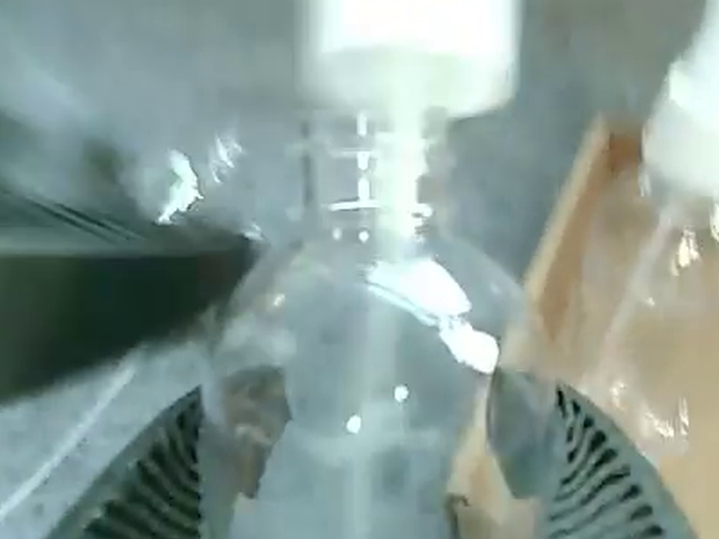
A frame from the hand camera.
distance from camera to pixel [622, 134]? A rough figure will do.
Approximately 280 millimeters.
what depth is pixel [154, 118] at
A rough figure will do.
Approximately 379 millimeters.
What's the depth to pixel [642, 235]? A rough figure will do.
Approximately 186 millimeters.
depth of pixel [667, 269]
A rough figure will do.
Approximately 183 millimeters.
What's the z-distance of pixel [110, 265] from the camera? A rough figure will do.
Approximately 163 millimeters.
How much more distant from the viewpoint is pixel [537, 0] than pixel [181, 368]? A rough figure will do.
Approximately 114 millimeters.
